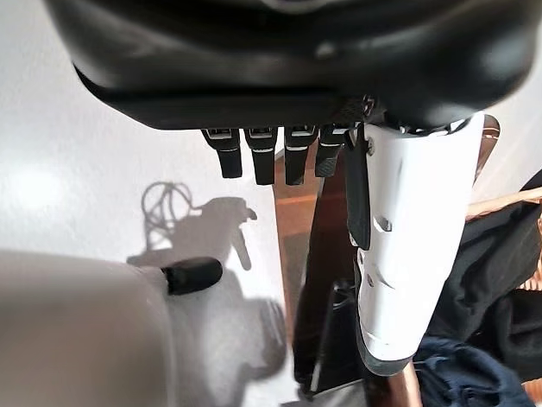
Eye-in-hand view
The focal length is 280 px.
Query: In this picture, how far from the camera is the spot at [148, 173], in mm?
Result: Roughly 592 mm from the viewpoint.
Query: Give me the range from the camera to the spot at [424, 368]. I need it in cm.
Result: Close to 26.7 cm.
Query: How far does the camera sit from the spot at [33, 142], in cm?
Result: About 54.7 cm from the camera.
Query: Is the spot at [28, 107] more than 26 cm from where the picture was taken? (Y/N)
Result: Y
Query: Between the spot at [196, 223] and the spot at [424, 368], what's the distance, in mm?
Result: That's roughly 467 mm.
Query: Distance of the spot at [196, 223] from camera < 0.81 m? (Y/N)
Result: Y
